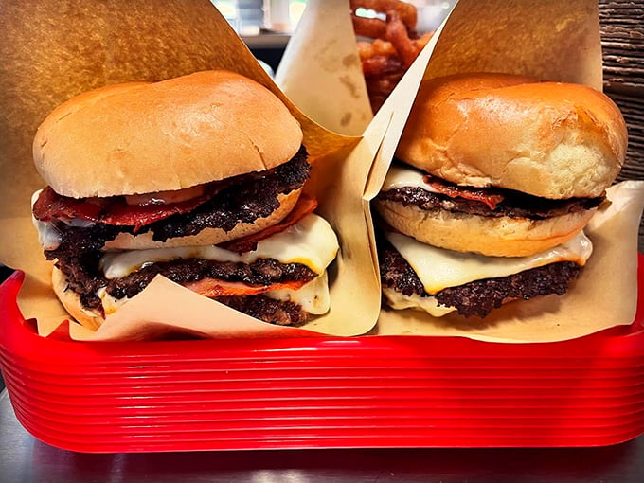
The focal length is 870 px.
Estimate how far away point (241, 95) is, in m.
0.338
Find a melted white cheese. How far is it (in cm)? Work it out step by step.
Pixel: (277, 247)
Endpoints: (100, 264), (337, 241)
Span in the image = √((337 − 100)² + (264 − 241)²) = 238 px
Actual span ≈ 9.7 cm
Depth = focal length × actual span / span in the image = 870 × 9.7 / 238 = 35.5 cm
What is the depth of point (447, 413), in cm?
32.5
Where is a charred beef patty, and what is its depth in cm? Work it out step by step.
Pixel: (206, 215)
Endpoints: (61, 270), (309, 173)
Span in the image = √((309 − 61)² + (270 − 173)²) = 266 px
Actual span ≈ 10.4 cm
Depth = focal length × actual span / span in the image = 870 × 10.4 / 266 = 34.0 cm
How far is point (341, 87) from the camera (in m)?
0.419
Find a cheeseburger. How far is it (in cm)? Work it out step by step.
Pixel: (180, 199)
Endpoints: (35, 162), (336, 239)
Span in the image = √((336 − 35)² + (239 − 162)²) = 311 px
Actual span ≈ 12.0 cm
Depth = focal length × actual span / span in the image = 870 × 12.0 / 311 = 33.6 cm
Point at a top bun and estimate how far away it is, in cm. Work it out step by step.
Pixel: (164, 135)
Endpoints: (33, 152), (295, 118)
Span in the image = √((295 − 33)² + (152 − 118)²) = 264 px
Actual span ≈ 9.8 cm
Depth = focal length × actual span / span in the image = 870 × 9.8 / 264 = 32.3 cm
